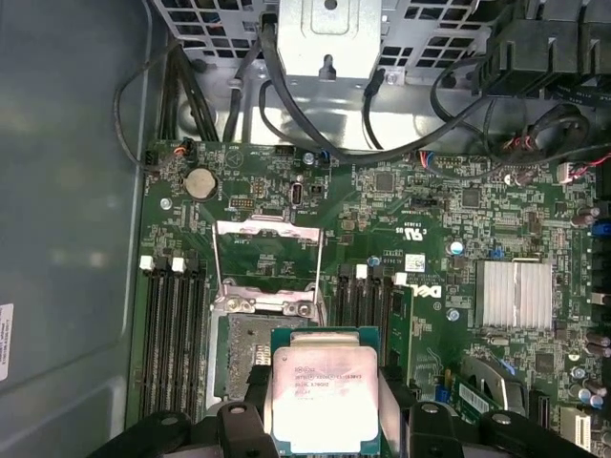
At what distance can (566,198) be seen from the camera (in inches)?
9.90

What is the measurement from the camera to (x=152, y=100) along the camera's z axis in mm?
263

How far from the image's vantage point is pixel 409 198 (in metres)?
0.253

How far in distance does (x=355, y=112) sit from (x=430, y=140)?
59 millimetres

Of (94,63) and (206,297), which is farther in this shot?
(206,297)

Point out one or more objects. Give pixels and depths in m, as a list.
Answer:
- thin silvery cpu cover (267, 227): 0.251 m
- flat silver-beige square cpu (325, 396): 0.152 m

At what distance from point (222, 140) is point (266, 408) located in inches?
7.59

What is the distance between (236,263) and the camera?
0.252 m

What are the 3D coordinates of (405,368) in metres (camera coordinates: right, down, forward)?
(0.058, 0.077, 0.215)

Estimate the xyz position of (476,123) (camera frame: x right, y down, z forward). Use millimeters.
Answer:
(117, -74, 253)

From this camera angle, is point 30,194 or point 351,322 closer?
point 30,194

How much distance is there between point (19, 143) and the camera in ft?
0.472

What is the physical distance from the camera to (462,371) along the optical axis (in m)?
0.222

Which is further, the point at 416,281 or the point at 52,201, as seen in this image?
the point at 416,281

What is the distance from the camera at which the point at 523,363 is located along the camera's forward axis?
0.804ft

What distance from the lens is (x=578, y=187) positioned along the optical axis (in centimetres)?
25.2

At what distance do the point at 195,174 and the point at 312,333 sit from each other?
143 mm

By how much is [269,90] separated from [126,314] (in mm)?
182
